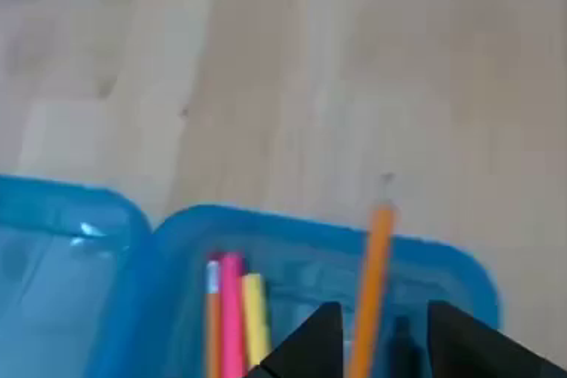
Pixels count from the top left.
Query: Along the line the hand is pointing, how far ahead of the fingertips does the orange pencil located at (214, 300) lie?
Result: 7.8 centimeters from the fingertips.
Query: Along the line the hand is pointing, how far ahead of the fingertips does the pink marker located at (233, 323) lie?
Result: 7.1 centimeters from the fingertips.
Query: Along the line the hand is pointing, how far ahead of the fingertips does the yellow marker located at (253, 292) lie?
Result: 8.0 centimeters from the fingertips.
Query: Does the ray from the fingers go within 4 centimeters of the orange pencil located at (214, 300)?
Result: No
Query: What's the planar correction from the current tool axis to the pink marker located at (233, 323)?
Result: It's 5.1 centimeters left and 4.4 centimeters down in the gripper's frame.
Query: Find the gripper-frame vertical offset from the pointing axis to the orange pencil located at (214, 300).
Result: Move the gripper 3.7 centimeters down.
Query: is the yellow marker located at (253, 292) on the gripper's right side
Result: No
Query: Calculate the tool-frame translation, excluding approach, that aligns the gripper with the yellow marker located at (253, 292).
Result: Move 4.4 centimeters left and 3.5 centimeters down.
